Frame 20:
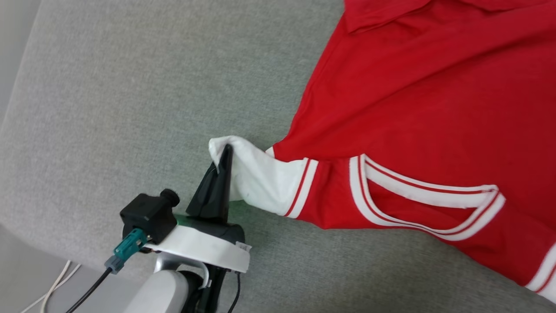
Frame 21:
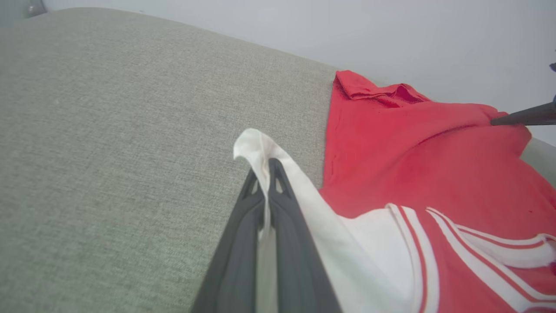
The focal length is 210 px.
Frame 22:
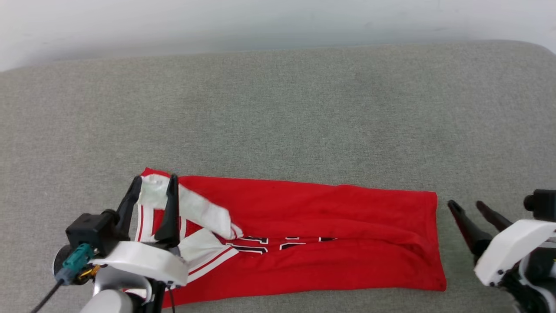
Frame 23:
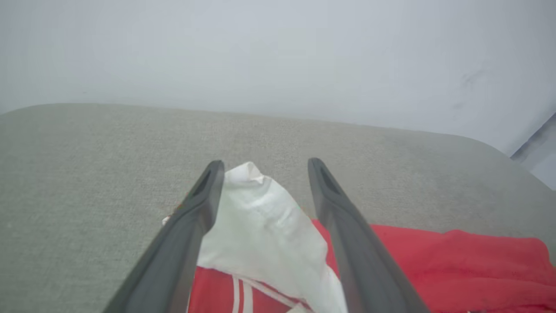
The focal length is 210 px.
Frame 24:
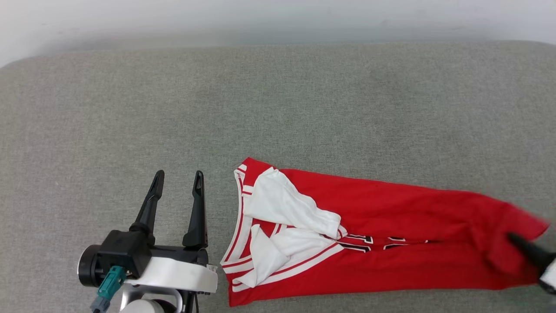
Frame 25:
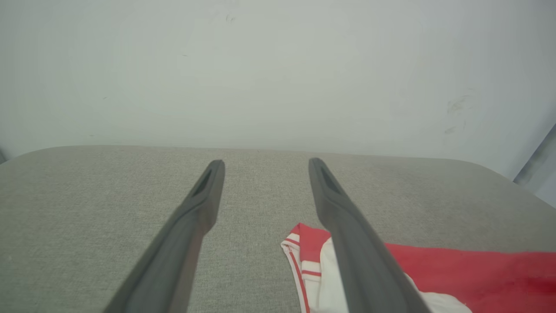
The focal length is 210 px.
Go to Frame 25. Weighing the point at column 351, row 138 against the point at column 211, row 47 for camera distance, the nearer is the point at column 211, row 47.
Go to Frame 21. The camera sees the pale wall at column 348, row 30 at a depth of 49 centimetres.
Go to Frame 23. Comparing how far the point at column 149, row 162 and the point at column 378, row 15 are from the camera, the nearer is the point at column 149, row 162.
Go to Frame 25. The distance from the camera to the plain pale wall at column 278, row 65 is 55 centimetres.
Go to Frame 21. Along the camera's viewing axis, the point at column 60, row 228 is 11 centimetres out.
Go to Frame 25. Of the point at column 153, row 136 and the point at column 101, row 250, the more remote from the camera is the point at column 153, row 136.
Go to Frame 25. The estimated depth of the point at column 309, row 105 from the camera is 61 centimetres.
